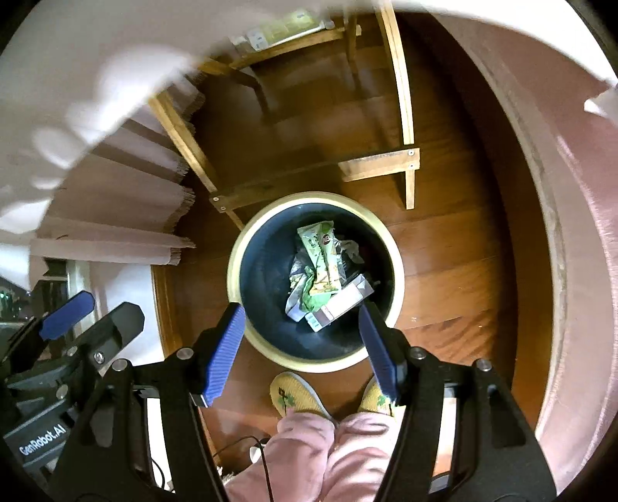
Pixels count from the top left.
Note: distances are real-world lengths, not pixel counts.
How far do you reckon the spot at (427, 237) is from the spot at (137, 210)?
0.663 metres
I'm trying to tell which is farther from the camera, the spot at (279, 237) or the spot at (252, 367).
The spot at (252, 367)
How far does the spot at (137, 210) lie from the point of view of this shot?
0.462 metres
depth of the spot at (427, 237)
0.467 metres
